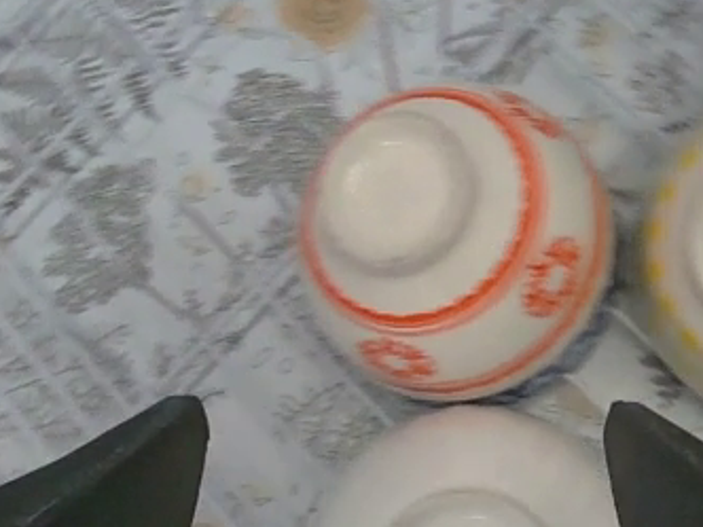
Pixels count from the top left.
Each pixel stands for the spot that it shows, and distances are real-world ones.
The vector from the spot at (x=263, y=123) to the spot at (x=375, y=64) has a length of six centimetres.
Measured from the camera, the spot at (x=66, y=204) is thirty-nine centimetres away.
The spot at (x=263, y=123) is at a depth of thirty-seven centimetres.
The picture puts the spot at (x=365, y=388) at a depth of thirty-four centimetres.
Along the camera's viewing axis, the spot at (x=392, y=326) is twenty-six centimetres out.
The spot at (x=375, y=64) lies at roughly thirty-six centimetres from the camera.
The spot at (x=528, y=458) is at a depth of twenty-three centimetres.
